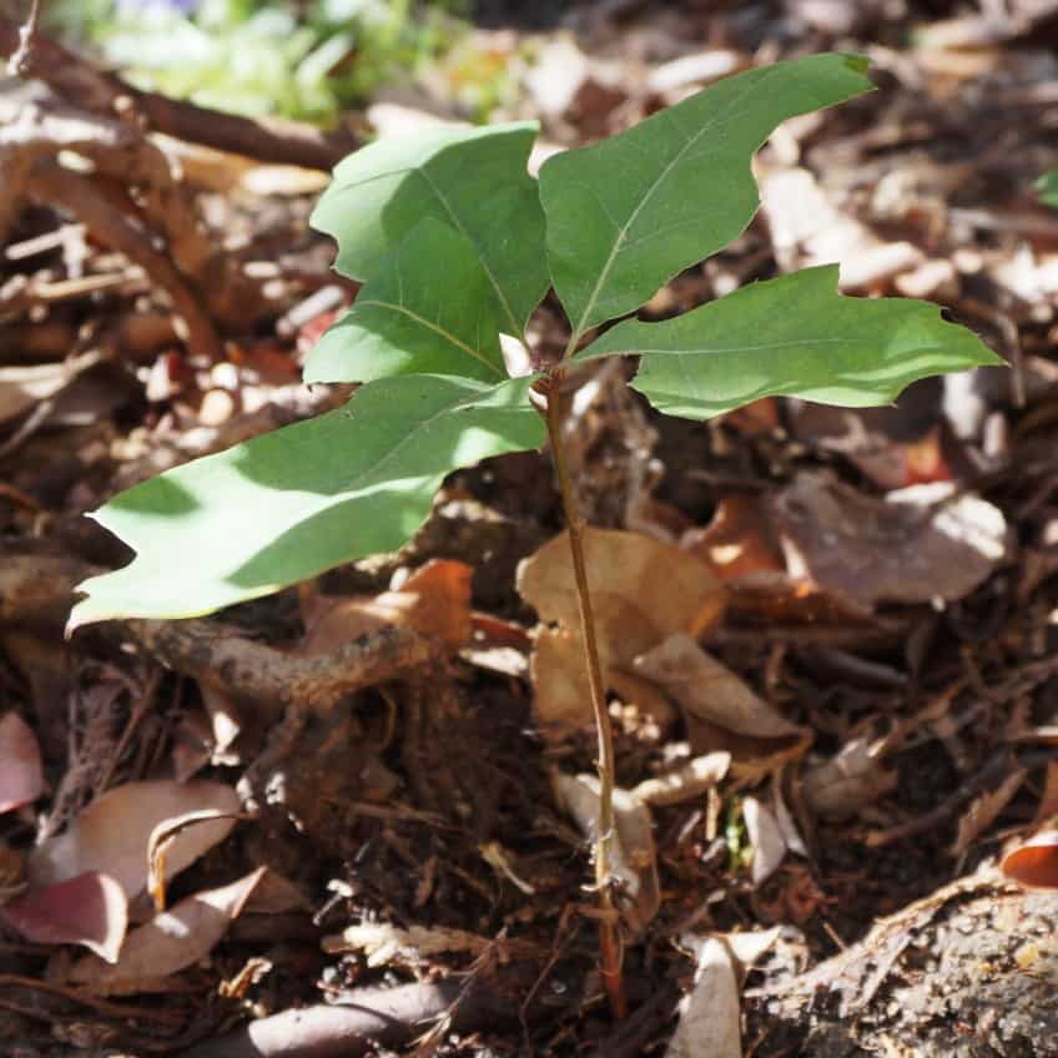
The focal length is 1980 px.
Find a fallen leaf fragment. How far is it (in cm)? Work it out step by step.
Location: (888, 540)
Edges: (776, 528), (1006, 553)
Apparent size = √((1006 - 776)² + (553 - 528)²) = 231 px
Physical size ≈ 5.1 cm
Depth = focal length · physical size / apparent size = 1980 · 5.1 / 231 = 43.7 cm
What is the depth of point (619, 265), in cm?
31.0
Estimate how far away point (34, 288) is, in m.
0.466
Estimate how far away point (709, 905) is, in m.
0.375
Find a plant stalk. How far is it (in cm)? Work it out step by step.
Location: (596, 709)
Edges: (557, 369), (621, 1018)
Apparent size = √((621 - 557)² + (1018 - 369)²) = 652 px
Physical size ≈ 10.6 cm
Depth = focal length · physical size / apparent size = 1980 · 10.6 / 652 = 32.2 cm
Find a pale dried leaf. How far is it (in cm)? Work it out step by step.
Location: (131, 834)
Edges: (29, 868), (236, 799)
Apparent size = √((236 - 29)² + (868 - 799)²) = 218 px
Physical size ≈ 4.1 cm
Depth = focal length · physical size / apparent size = 1980 · 4.1 / 218 = 37.2 cm
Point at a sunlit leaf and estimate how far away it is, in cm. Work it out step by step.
Location: (302, 494)
Edges: (70, 618), (527, 397)
Apparent size = √((527 - 70)² + (618 - 397)²) = 508 px
Physical size ≈ 6.9 cm
Depth = focal length · physical size / apparent size = 1980 · 6.9 / 508 = 26.9 cm
